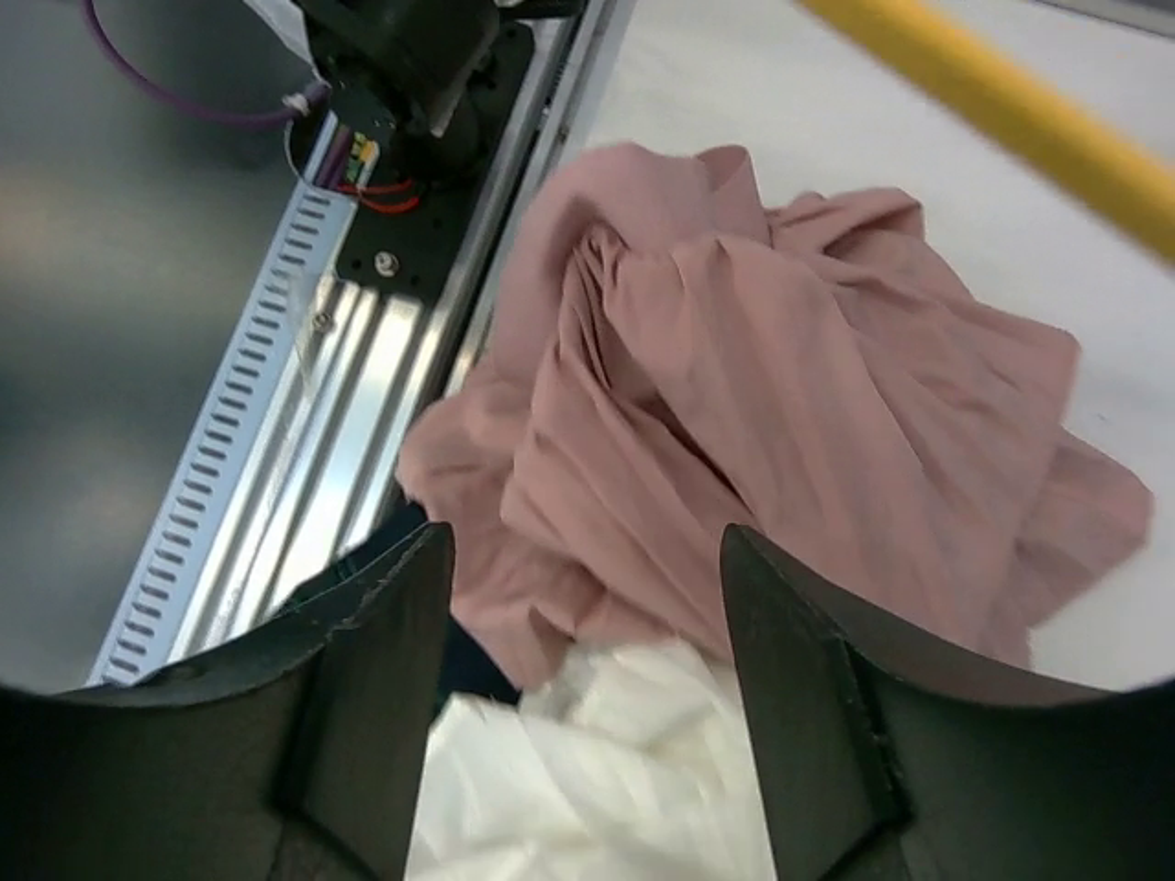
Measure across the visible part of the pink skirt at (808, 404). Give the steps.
Real size ≈ 32.8 cm
Edges: (413, 424), (1071, 392)
Size in pixels = √((1071 − 413)² + (424 − 392)²) = 659 px
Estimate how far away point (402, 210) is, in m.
0.45
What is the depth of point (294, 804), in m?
0.07
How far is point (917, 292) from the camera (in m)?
0.32
